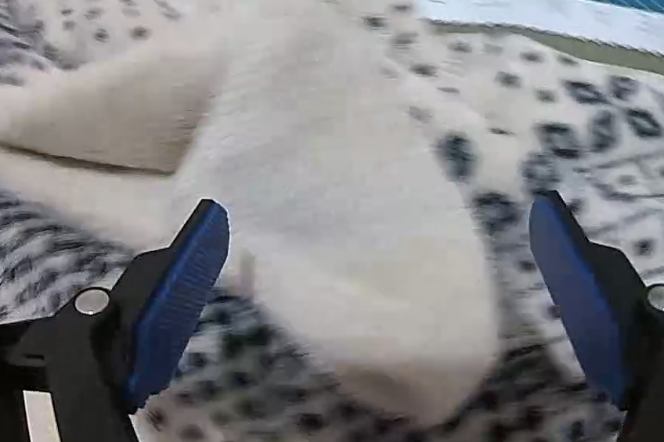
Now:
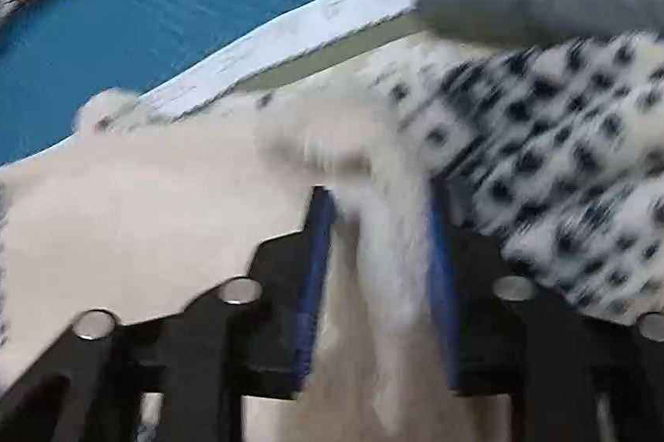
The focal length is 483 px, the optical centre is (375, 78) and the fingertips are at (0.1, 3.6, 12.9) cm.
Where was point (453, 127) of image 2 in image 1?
out of view
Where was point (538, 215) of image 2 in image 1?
out of view
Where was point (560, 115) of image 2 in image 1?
out of view
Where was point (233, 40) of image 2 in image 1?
out of view
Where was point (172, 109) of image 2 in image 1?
[424, 10]
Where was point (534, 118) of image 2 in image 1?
out of view
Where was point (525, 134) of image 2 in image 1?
out of view
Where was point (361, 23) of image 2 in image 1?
[626, 42]
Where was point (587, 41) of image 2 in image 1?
out of view
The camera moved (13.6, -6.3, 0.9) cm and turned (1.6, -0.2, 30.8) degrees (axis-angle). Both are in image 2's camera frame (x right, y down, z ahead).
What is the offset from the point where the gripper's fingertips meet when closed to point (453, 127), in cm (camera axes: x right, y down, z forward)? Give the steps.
In image 1: out of view, so can't triangulate
Depth ≈ 17.5 cm
Right of the camera = (x - centre x) · depth / focal length = (453 - 375) · 17.5 / 483 = 2.8 cm
Down from the camera = (y - centre y) · depth / focal length = (127 - 78) · 17.5 / 483 = 1.8 cm
Offset = (right, down, depth) - fingertips = (2.8, 1.8, 17.5) - (0.1, 3.6, 12.9) = (2.7, -1.8, 4.6) cm
Between the fingers? no
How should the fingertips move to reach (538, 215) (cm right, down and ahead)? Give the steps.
In image 1: out of view, so can't triangulate
Depth ≈ 14.4 cm
Right of the camera ≈ 5.2 cm
Down from the camera ≈ 4.4 cm
Offset = (right, down, depth) - fingertips = (5.2, 4.4, 14.4) - (0.1, 3.6, 12.9) = (5.1, 0.8, 1.5) cm
Between the fingers? no
